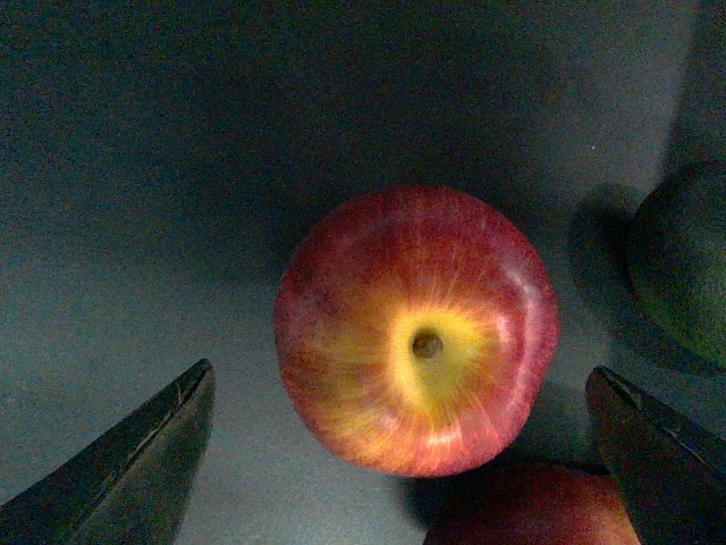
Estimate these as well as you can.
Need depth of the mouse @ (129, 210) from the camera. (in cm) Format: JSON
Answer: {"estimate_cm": null}
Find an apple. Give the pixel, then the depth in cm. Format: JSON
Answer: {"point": [415, 328], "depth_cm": 10.0}
